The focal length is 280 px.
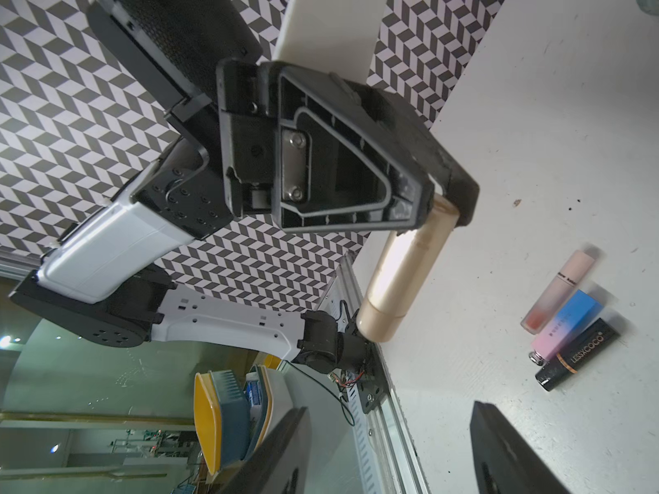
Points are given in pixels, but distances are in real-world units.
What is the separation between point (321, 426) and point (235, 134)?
57.1 cm

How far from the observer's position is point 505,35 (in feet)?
1.472

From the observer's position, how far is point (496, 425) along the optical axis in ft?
0.228

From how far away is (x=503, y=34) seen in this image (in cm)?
45.2

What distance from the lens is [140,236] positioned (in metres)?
0.257

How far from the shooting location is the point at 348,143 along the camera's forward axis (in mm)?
104

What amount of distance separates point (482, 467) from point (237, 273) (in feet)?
2.320

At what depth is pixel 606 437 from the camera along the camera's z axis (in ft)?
0.602

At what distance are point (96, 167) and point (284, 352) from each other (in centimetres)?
46.9

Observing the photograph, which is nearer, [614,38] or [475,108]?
[614,38]

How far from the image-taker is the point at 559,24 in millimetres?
355

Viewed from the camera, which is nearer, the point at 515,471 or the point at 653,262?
the point at 515,471

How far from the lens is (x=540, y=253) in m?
0.275

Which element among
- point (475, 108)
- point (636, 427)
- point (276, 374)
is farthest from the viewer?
point (276, 374)

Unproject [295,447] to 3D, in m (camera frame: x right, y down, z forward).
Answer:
(-0.009, 0.053, 0.079)

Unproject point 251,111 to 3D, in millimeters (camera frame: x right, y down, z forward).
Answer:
(-34, -57, 134)

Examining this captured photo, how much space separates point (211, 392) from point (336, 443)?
35.2cm

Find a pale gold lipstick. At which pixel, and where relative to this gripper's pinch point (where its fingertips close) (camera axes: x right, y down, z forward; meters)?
[401,274], offset (0.010, -0.044, 0.018)
